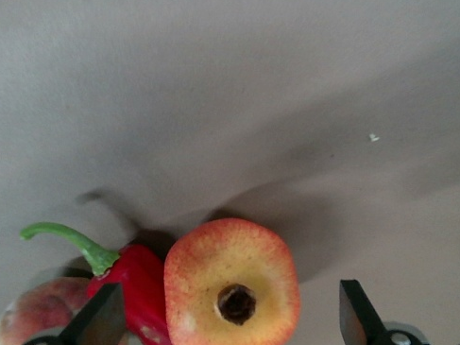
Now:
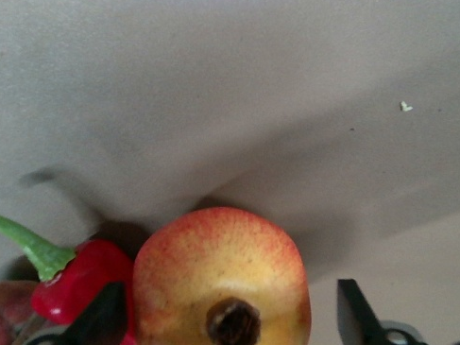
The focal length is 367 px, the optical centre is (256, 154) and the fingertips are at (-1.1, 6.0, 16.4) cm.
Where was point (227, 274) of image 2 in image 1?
[233, 267]
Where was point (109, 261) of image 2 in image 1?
[144, 260]
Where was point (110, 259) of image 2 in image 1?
[145, 259]
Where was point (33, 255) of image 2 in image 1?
[89, 256]
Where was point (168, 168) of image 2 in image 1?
[189, 188]
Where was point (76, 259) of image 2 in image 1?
[120, 259]
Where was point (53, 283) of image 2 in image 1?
[104, 277]
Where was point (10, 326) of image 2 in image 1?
[71, 311]
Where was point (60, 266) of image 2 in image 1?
[109, 264]
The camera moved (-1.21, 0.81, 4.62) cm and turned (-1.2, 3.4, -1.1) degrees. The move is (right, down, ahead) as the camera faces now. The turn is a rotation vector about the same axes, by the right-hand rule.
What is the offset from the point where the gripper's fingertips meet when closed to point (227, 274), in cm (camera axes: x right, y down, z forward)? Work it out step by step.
Match in image 1: (233, 267)
Lens distortion: small
Corrected for the turn = (233, 267) rotated by (1.2, -3.4, 1.1) degrees = (209, 259)
Disparity in x = 209 − 227 = -18 px
Pixels from centre = 209 − 256 = -47 px
Depth = (focal length × move right − pixels from centre × move ahead) ÷ disparity = (367 × (-1.21) − (-47) × 4.62) ÷ (-18) = (-444.07 − (-217.14)) ÷ (-18) = -226.93 ÷ (-18) = 12.6 cm
Right of the camera = (x − centre x) × depth ÷ focal length = (227 − 256) × 12.6 ÷ 367 = -1.0 cm
Down from the camera = (y − centre y) × depth ÷ focal length = (274 − 154) × 12.6 ÷ 367 = 4.1 cm
Offset = (right, down, depth) − fingertips = (-1.0, 4.1, 12.6) − (-1.1, 6.0, 16.4) = (0.1, -1.9, -3.8) cm
Between the fingers? no
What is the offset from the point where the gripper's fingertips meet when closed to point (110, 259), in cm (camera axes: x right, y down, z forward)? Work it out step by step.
Match in image 1: (145, 259)
Lens distortion: small
Corrected for the turn = (145, 259) rotated by (1.2, -3.4, 1.1) degrees = (120, 250)
Disparity in x = 120 − 110 = 10 px
Pixels from centre = 120 − 256 = -136 px
Depth = (focal length × move right − pixels from centre × move ahead) ÷ disparity = (367 × (-1.21) − (-136) × 4.62) ÷ 10 = (-444.07 − (-628.32)) ÷ 10 = 184.25 ÷ 10 = 18.4 cm
Right of the camera = (x − centre x) × depth ÷ focal length = (110 − 256) × 18.4 ÷ 367 = -7.3 cm
Down from the camera = (y − centre y) × depth ÷ focal length = (259 − 154) × 18.4 ÷ 367 = 5.3 cm
Offset = (right, down, depth) − fingertips = (-7.3, 5.3, 18.4) − (-1.1, 6.0, 16.4) = (-6.2, -0.7, 2.0) cm
Between the fingers? no
